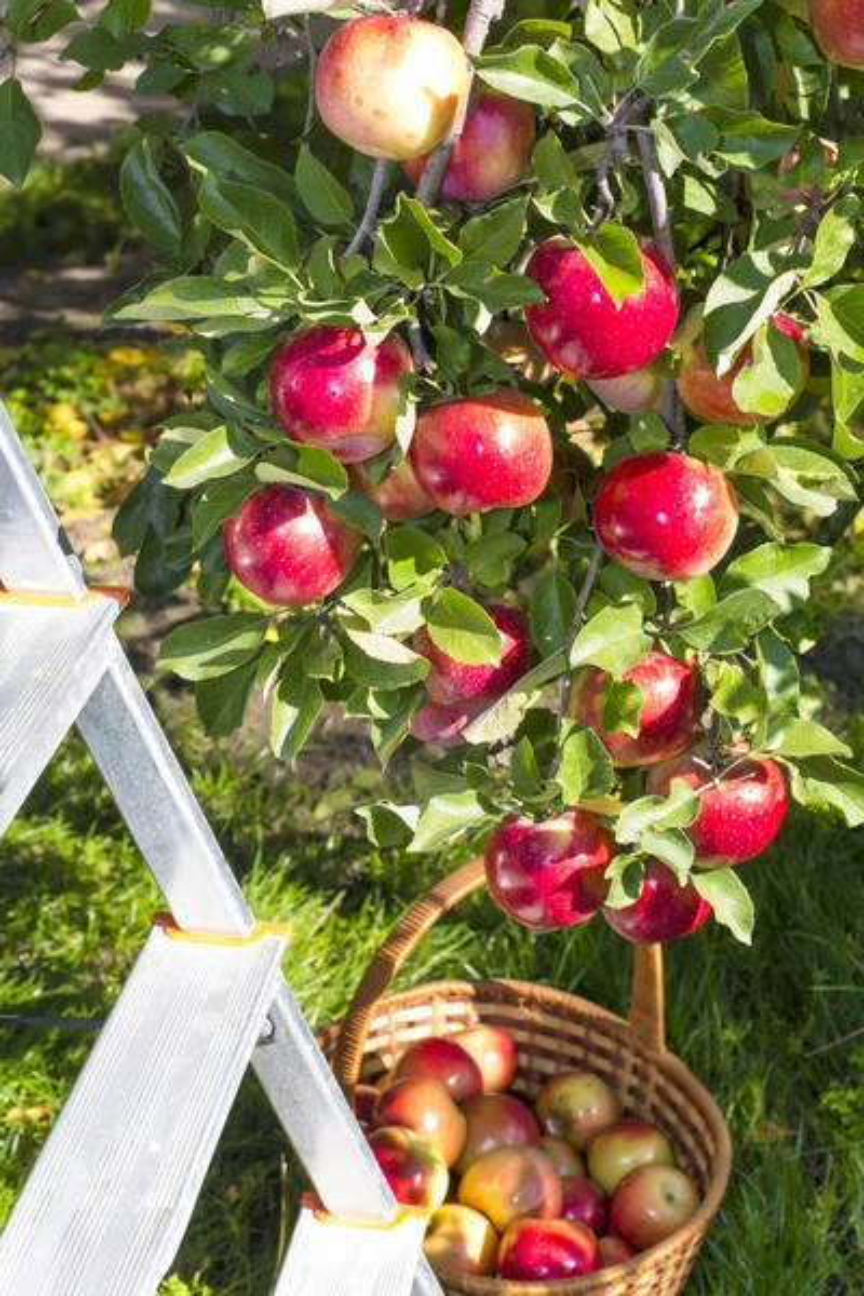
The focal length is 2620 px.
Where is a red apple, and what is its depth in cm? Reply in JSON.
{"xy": [392, 85], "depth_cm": 148.6}
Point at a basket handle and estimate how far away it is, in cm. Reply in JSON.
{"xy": [411, 938], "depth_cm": 211.3}
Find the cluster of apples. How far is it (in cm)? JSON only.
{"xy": [521, 1165], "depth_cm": 219.0}
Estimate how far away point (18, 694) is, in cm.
149.8
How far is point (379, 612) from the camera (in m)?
1.597
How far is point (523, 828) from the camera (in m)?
1.672
